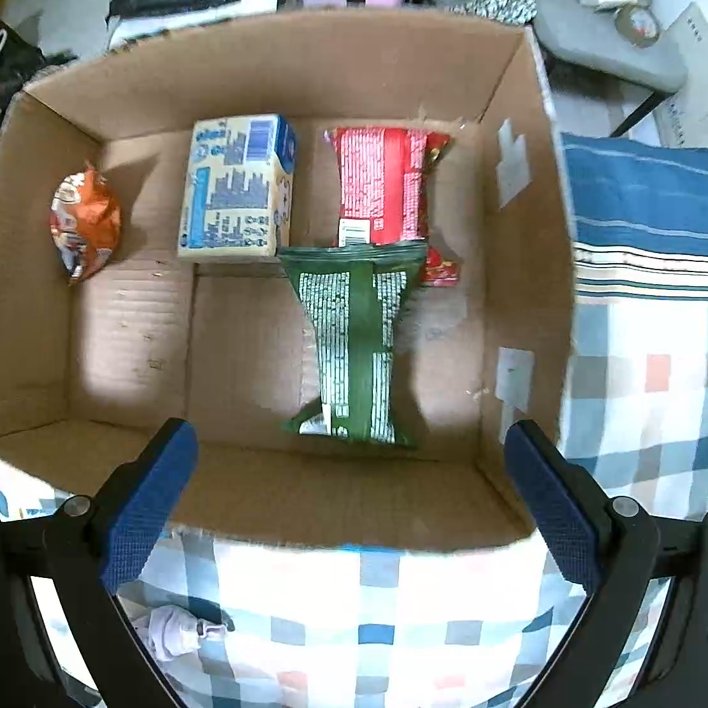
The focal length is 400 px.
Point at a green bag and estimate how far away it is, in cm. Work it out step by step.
Location: (354, 292)
Endpoints: (352, 245), (361, 441)
Apparent size = sqrt((361 - 352)^2 + (441 - 245)^2) = 196 px
Actual size: about 11.0 cm
Depth = focal length * actual size / apparent size = 400 * 11.0 / 196 = 22.4 cm
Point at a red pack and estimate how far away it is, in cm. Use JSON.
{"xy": [382, 162], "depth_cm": 22.5}
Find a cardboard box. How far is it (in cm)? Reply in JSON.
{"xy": [74, 375], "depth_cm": 27.0}
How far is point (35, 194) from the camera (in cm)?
22.1
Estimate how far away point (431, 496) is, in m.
0.195
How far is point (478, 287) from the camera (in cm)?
25.2
